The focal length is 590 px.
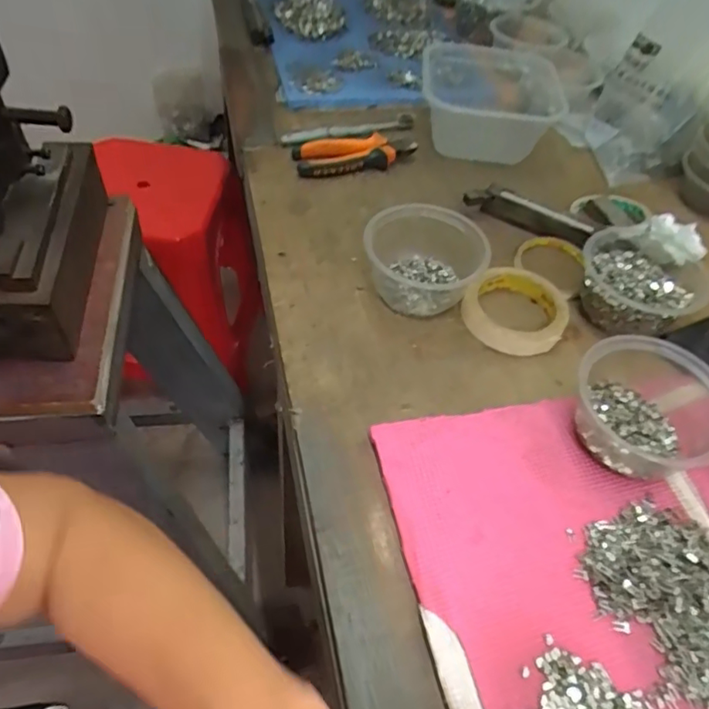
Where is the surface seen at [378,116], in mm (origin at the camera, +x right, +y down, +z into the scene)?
(30, -305, 749)

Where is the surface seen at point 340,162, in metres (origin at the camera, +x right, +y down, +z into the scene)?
(-0.016, -0.218, 0.664)

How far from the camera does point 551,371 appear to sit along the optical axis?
1.729ft

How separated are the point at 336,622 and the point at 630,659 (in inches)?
7.43

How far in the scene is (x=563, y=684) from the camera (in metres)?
0.358

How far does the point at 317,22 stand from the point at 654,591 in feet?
2.677

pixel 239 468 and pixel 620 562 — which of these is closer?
pixel 620 562

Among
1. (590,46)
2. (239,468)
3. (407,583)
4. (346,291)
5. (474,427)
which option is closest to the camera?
(407,583)

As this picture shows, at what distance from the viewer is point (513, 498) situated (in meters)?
0.432

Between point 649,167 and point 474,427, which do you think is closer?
point 474,427

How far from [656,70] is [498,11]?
0.288 meters

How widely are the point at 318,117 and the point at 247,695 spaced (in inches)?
24.43

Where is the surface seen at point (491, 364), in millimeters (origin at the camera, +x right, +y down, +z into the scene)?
(122, 9, 522)

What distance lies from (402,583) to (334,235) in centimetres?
36.2

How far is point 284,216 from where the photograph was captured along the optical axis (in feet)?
2.031

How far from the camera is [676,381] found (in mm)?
525

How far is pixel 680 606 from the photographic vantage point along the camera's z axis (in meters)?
0.387

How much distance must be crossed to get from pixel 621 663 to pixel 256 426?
0.932 meters

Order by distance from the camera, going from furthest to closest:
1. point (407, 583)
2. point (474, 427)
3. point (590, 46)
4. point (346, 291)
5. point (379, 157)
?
point (590, 46) > point (379, 157) > point (346, 291) > point (474, 427) > point (407, 583)

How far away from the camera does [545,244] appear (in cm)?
62.9

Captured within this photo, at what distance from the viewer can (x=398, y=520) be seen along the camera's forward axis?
42.5 centimetres

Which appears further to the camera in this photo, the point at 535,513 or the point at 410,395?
the point at 410,395

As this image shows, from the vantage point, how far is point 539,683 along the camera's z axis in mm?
359
